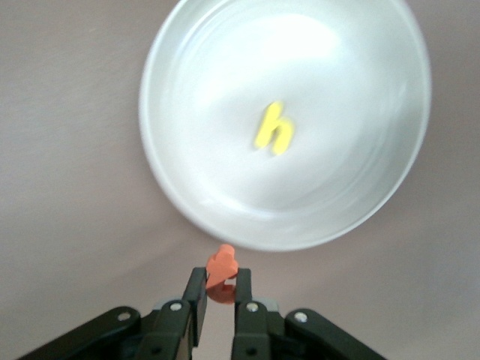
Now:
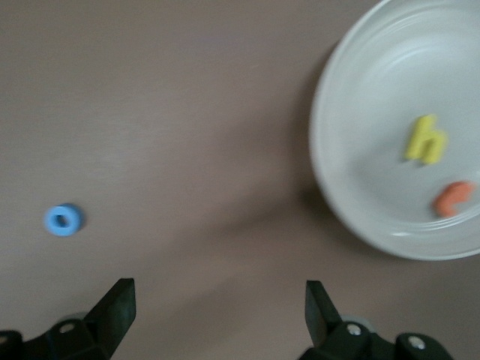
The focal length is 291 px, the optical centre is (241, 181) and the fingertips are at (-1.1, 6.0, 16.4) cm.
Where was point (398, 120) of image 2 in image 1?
[248, 105]
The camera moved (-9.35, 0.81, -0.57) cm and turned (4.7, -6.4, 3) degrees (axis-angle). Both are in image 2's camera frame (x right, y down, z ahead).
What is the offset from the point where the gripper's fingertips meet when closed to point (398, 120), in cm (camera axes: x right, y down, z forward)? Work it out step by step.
Match in image 1: (248, 105)
Lens distortion: small
With the camera's turn undone = (248, 105) rotated by (-4.7, 6.4, -3) degrees = (277, 128)
Parallax in x = 277 - 398 = -121 px
Pixels from centre = 277 - 241 = 36 px
Depth = (focal length * move right - pixels from centre * move ahead) / parallax = (291 * (-9.35) - 36 * (-0.57)) / (-121) = (-2720.85 - (-20.52)) / (-121) = -2700.33 / (-121) = 22.3 cm
Right of the camera = (x - centre x) * depth / focal length = (398 - 241) * 22.3 / 291 = 12.0 cm
Down from the camera = (y - centre y) * depth / focal length = (120 - 181) * 22.3 / 291 = -4.7 cm
Offset = (right, down, depth) - fingertips = (12.0, -4.7, 22.3) - (-1.1, 6.0, 16.4) = (13.1, -10.7, 5.9) cm
If I closed now, would that point be between the fingertips? no
